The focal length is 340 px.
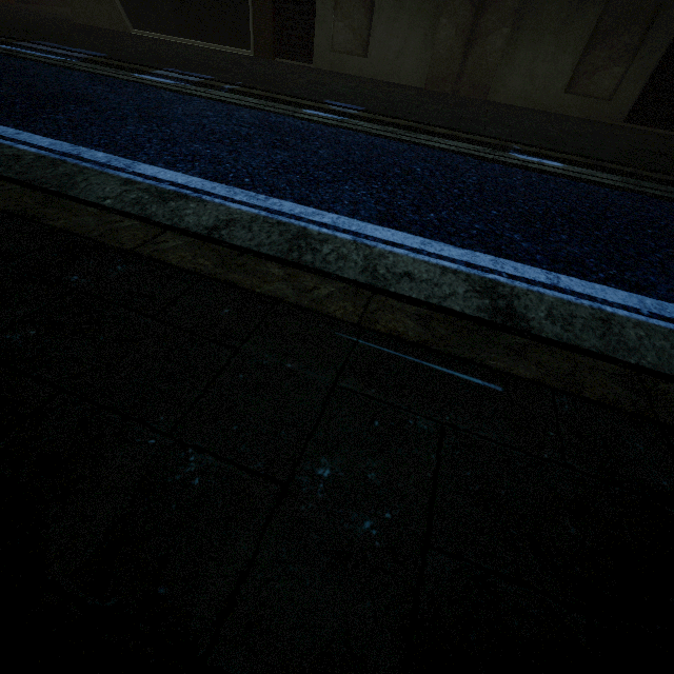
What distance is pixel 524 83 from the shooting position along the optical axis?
314 inches

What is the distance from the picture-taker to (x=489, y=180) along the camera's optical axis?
3.51 metres

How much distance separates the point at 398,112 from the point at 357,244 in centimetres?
476

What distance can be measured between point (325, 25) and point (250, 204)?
932 cm

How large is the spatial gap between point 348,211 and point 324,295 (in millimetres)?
1120

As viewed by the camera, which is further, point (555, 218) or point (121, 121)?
point (121, 121)

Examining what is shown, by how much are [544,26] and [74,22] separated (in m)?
13.5

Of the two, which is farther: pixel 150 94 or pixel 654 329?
pixel 150 94

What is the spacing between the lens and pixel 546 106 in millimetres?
8102

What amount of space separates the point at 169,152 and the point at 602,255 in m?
3.62

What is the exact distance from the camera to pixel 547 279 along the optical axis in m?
2.10

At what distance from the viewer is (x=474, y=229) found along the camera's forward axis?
2.54 meters

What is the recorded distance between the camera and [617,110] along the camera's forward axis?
7.73 m

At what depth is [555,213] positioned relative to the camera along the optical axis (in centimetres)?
301

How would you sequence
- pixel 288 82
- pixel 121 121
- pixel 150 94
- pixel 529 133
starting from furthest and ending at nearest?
pixel 288 82
pixel 529 133
pixel 150 94
pixel 121 121

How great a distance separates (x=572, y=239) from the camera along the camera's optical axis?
2613 millimetres

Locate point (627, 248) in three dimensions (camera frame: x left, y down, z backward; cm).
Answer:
(-225, -69, -262)

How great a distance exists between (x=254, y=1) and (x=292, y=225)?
10.5m

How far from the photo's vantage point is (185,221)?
2.14 meters

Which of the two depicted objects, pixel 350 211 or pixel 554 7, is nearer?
pixel 350 211

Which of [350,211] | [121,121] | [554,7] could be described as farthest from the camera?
[554,7]

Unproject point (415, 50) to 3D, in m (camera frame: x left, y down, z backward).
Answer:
(-1.92, -7.04, -8.27)

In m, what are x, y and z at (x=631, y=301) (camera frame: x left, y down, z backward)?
(-1.76, -0.21, -2.02)
